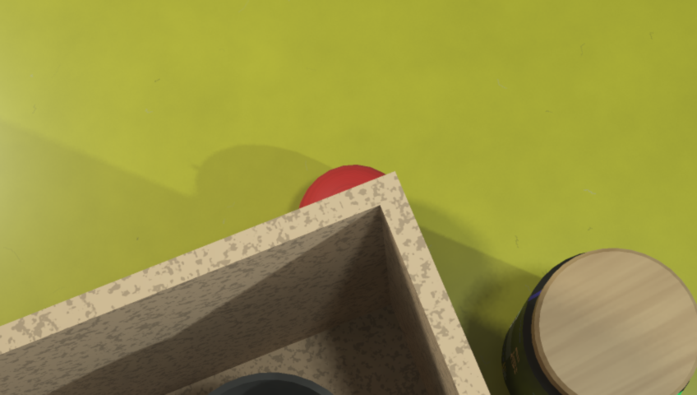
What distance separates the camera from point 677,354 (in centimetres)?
42.8

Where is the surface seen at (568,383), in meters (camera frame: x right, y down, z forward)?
(0.096, 0.082, 0.427)

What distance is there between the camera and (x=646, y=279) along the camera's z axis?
1.437ft

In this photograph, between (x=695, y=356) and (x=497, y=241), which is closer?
(x=695, y=356)

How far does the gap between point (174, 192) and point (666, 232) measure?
0.985 ft

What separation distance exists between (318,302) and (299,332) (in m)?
0.061

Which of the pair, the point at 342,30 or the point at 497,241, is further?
the point at 342,30

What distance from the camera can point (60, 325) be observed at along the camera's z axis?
0.363 metres

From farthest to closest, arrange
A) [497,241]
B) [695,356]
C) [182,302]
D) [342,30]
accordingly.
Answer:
[342,30], [497,241], [695,356], [182,302]

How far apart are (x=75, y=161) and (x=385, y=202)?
1.024 ft

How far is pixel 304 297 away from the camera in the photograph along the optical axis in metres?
0.469

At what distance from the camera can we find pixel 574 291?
43.8 centimetres

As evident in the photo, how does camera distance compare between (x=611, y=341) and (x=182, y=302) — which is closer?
(x=182, y=302)

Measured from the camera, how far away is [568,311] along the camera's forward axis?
436 mm

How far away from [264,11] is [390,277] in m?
0.240

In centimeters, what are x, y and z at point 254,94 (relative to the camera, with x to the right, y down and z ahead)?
(-6.0, -6.6, 62.3)

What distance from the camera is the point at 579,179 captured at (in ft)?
1.948

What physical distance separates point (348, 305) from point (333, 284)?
0.066 metres

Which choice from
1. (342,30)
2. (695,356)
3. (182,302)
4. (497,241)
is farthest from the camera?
(342,30)

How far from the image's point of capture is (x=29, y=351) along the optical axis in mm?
373

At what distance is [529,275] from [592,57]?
5.78 inches

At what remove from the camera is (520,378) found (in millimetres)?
493

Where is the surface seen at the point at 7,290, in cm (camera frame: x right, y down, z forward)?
(-20.8, 5.7, 59.6)
